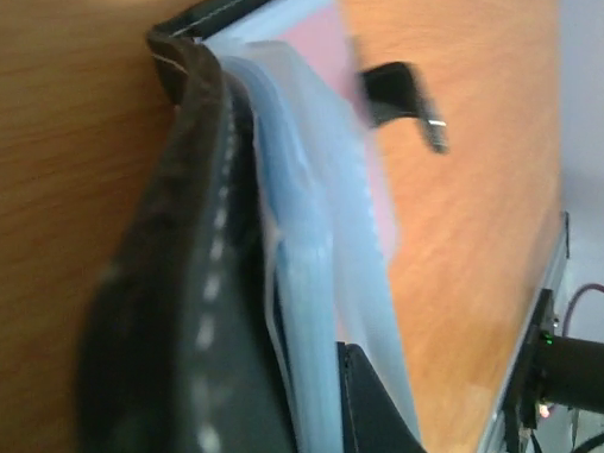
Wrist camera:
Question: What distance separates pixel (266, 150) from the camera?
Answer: ~6.8 cm

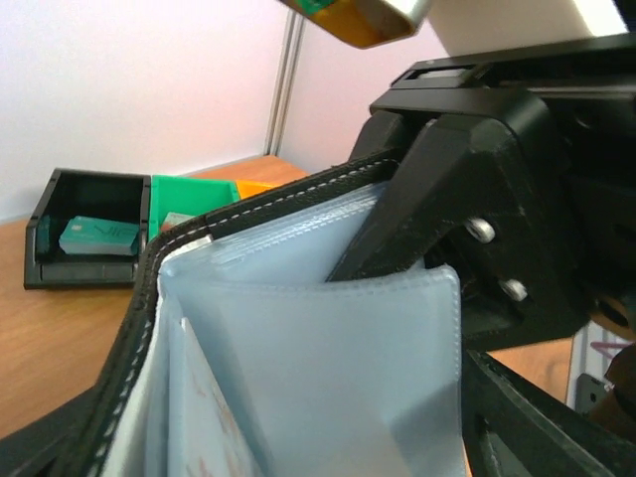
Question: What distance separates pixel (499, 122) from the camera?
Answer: ~7.7 cm

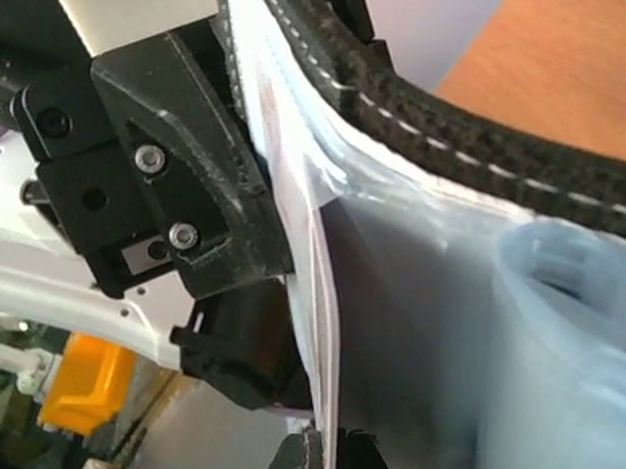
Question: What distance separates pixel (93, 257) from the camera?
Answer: ~18.4 cm

